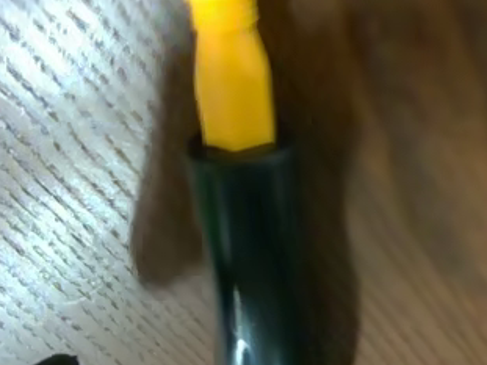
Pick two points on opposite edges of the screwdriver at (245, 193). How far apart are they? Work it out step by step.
Physical size ≈ 1.7 cm
Edges: (194, 201), (296, 187)
Size in the image = √((296 - 194)² + (201 - 187)²) = 103 px
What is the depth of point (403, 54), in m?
0.082
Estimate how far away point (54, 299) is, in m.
0.110
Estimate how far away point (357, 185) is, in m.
0.095
